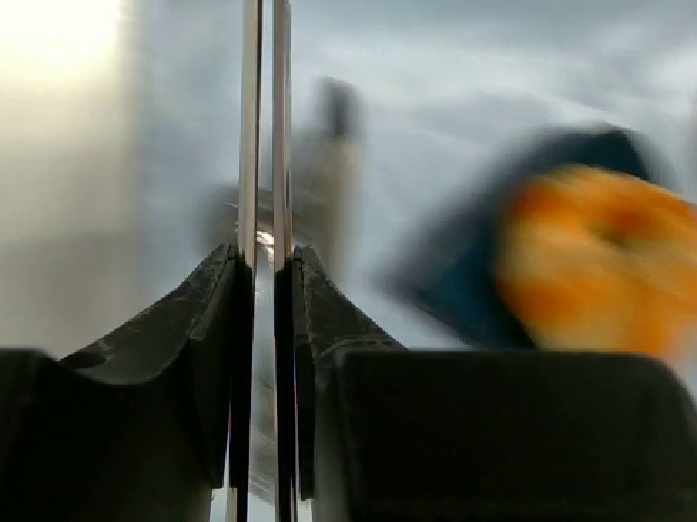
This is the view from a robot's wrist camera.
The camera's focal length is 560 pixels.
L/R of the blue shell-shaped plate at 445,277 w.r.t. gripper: Right.
